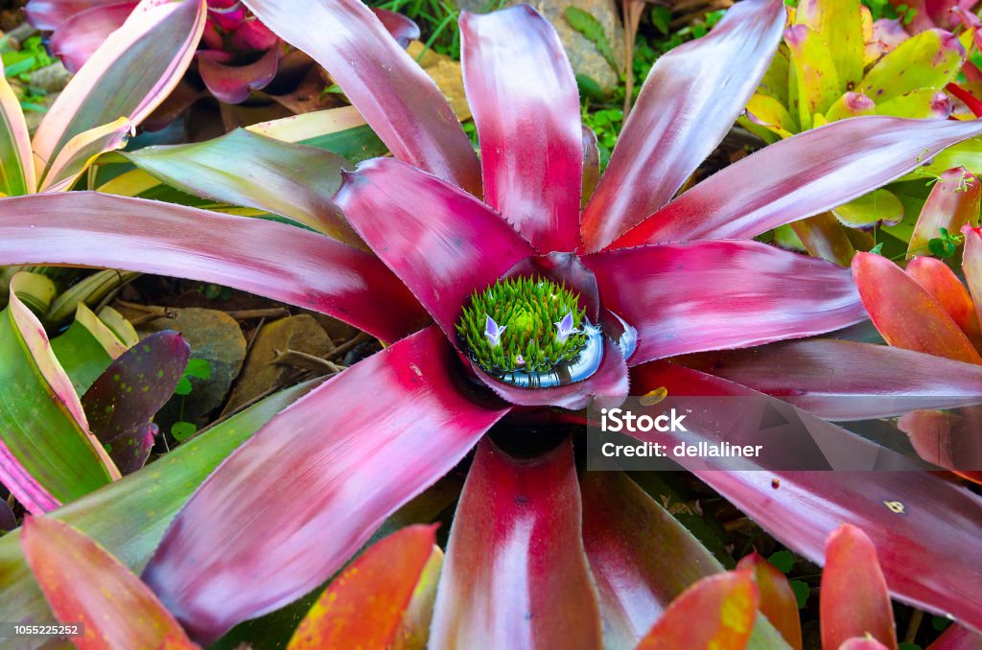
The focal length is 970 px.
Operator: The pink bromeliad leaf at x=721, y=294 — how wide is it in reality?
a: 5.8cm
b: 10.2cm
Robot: a: 5.8cm
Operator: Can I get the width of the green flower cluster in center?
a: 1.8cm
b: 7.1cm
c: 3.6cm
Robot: b: 7.1cm
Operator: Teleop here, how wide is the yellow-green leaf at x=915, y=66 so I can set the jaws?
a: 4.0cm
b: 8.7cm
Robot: a: 4.0cm
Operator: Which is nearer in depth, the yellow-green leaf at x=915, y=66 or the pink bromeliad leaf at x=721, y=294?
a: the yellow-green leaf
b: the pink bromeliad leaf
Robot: b: the pink bromeliad leaf
